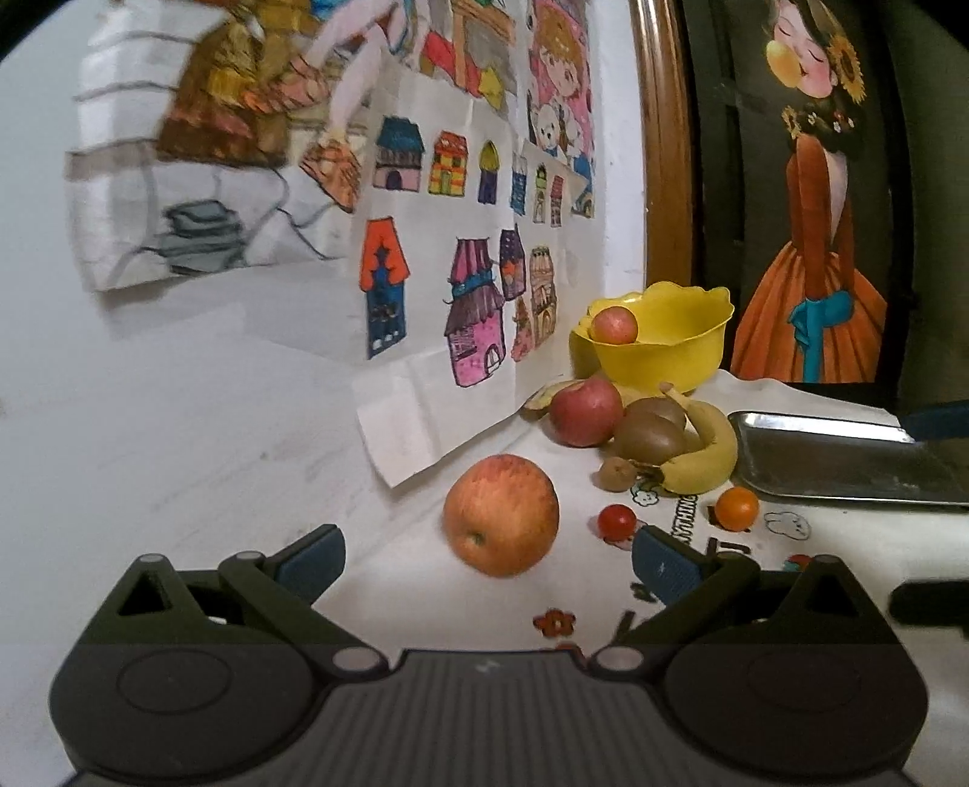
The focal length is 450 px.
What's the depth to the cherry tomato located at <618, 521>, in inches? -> 10.8 inches
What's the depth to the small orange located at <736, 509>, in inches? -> 10.8 inches
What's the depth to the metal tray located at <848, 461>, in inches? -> 14.0 inches
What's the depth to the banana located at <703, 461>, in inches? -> 12.7 inches
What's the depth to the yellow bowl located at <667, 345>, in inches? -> 18.4 inches
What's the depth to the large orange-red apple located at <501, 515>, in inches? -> 9.0 inches
